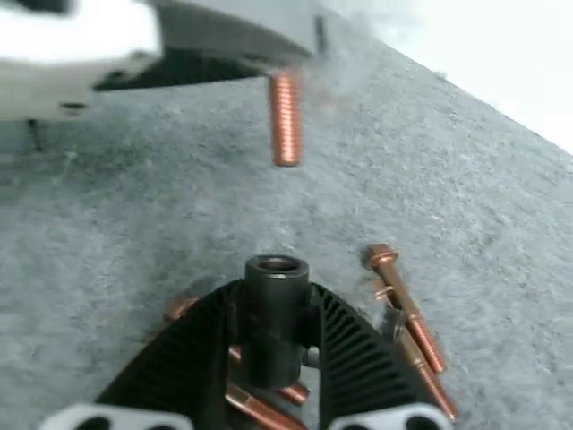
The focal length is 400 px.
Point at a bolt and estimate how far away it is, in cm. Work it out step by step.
Pixel: (380, 255)
Opposite edges: (375, 245), (446, 366)
Size in pixels = √((446 − 375)² + (366 − 245)²) = 140 px
True size ≈ 7.1 cm
Distance = focal length × true size / size in pixels = 400 × 7.1 / 140 = 20.3 cm
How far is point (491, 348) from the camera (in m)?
0.22
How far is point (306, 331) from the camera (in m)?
0.12
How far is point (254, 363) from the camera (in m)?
0.12
